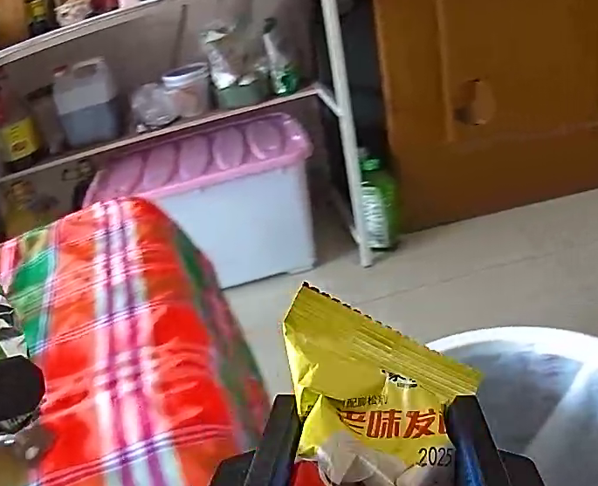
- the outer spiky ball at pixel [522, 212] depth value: Outer spiky ball not visible.
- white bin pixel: [585, 435]
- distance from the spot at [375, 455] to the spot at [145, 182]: 45.2 inches.
